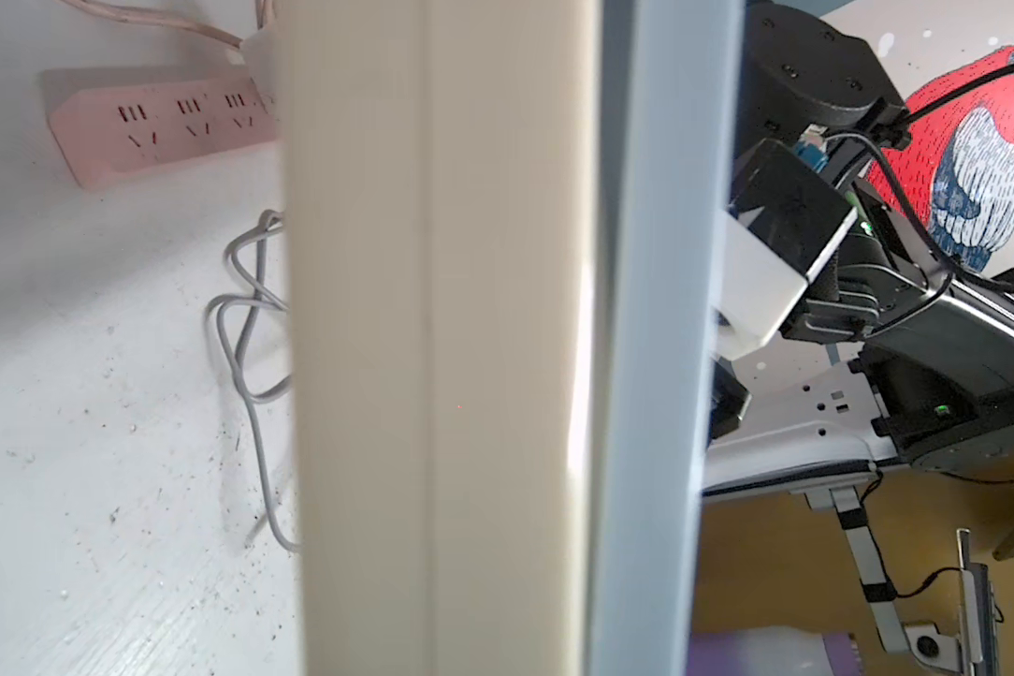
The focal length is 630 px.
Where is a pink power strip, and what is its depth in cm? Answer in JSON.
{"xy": [156, 124], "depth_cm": 35.4}
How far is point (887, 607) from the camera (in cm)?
82.6
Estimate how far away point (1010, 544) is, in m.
0.802
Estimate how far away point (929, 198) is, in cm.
73.6
